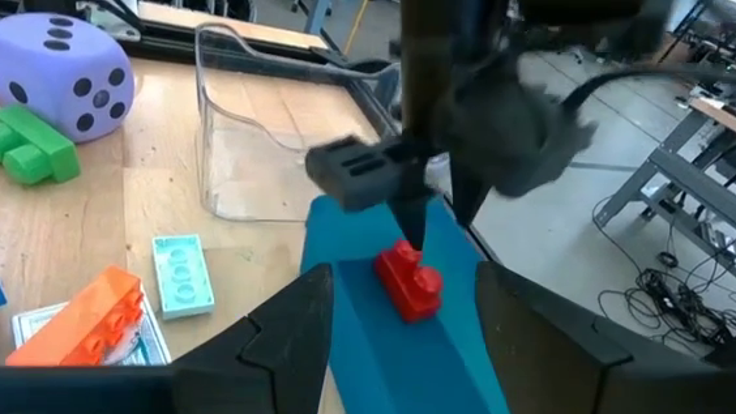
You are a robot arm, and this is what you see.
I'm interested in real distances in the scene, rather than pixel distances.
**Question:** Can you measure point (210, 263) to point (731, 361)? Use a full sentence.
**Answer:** The straight-line distance between point (210, 263) and point (731, 361) is 243.5 cm.

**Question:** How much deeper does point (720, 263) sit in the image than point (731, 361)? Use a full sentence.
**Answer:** With point (731, 361) set to zero depth, point (720, 263) sits at 47.0 cm.

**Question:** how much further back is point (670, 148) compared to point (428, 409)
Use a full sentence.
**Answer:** Point (670, 148) is more remote from the camera than point (428, 409) by 216.6 cm.

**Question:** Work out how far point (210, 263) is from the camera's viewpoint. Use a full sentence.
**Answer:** The photo places point (210, 263) at a depth of 31.9 cm.

